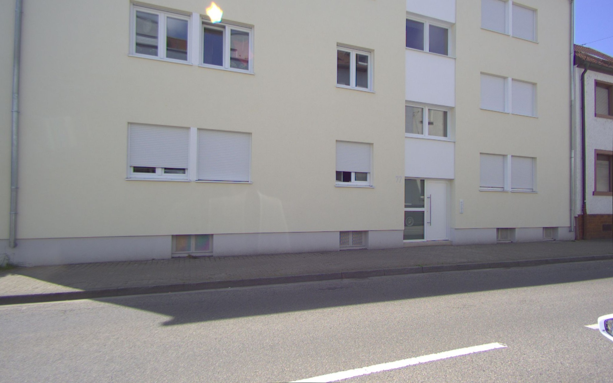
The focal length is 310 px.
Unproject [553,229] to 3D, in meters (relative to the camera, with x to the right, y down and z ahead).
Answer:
(9.75, 1.35, 12.53)

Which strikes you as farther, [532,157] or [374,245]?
[532,157]

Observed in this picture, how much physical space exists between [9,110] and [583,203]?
739 inches

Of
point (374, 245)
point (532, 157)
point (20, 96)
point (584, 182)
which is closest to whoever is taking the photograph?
point (20, 96)

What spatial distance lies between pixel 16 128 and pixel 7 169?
83 centimetres

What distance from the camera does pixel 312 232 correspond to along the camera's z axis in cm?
883

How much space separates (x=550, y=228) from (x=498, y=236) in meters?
3.13

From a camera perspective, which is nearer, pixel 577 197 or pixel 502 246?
pixel 502 246

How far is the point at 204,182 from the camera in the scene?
7818mm

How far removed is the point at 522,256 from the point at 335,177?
5271 mm

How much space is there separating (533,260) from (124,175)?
32.5 feet

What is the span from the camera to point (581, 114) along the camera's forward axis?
12.9 metres

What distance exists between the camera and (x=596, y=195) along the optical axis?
13.3m

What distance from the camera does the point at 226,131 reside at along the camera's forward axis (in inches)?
318

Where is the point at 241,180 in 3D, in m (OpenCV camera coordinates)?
(-1.75, -0.33, 8.12)

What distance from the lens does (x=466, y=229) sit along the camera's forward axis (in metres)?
10.9

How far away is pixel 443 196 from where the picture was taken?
10807 mm

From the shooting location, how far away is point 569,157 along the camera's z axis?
12.7 m

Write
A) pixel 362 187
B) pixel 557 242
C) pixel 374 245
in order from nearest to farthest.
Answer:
1. pixel 374 245
2. pixel 362 187
3. pixel 557 242

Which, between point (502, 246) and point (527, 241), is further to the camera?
point (527, 241)

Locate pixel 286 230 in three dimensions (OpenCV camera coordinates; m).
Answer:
(-0.60, 0.97, 8.59)

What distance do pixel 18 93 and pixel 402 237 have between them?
10203mm

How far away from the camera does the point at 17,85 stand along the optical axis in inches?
256
